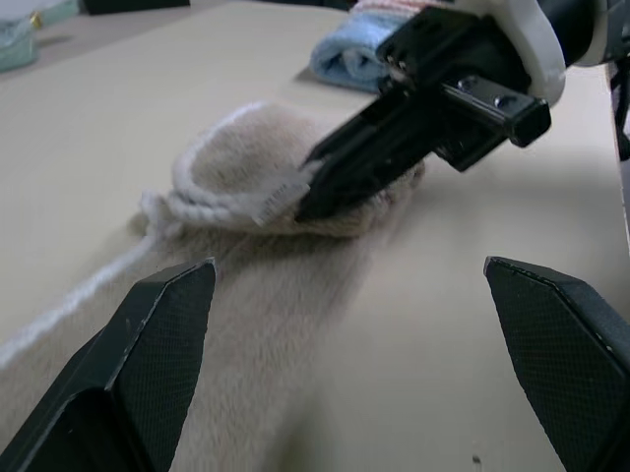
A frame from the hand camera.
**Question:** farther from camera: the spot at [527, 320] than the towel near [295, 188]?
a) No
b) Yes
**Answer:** a) No

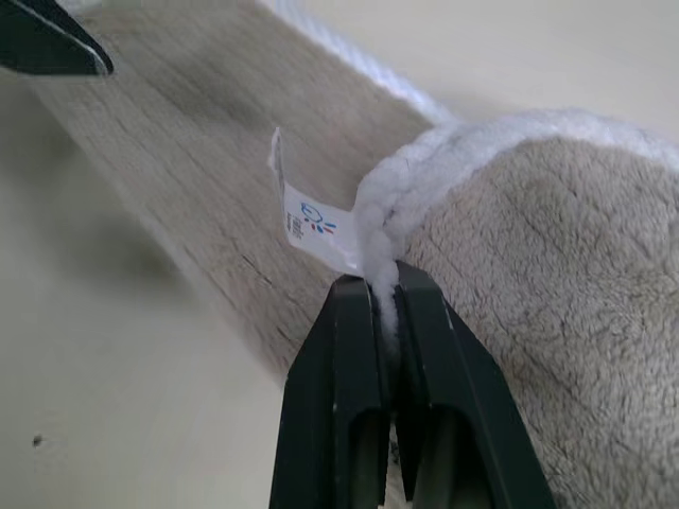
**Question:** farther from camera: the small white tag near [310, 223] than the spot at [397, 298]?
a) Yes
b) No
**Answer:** a) Yes

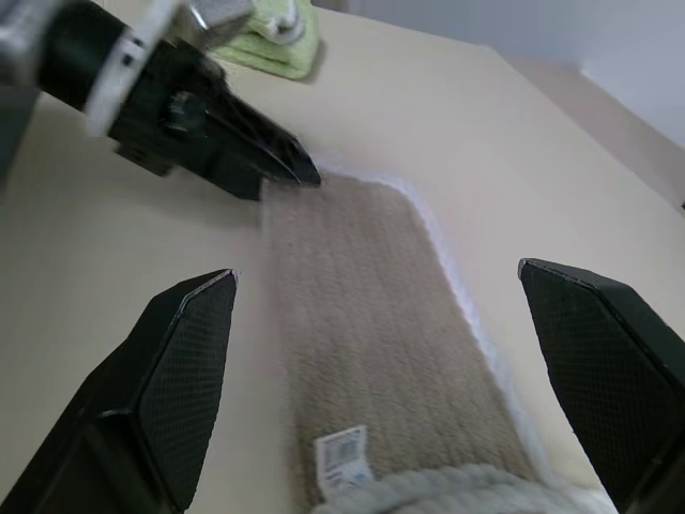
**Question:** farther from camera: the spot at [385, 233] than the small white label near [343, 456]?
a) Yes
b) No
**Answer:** a) Yes

